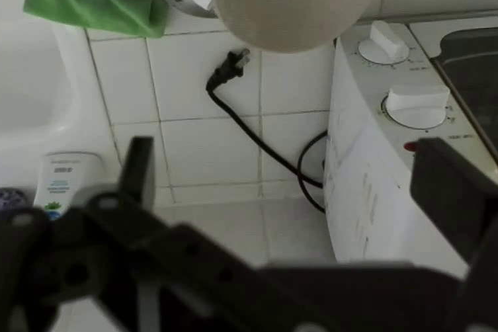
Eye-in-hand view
width of the white bottle at (70, 170)? Tell me briefly.
Answer:
The white bottle at (70, 170) is approximately 83 mm in width.
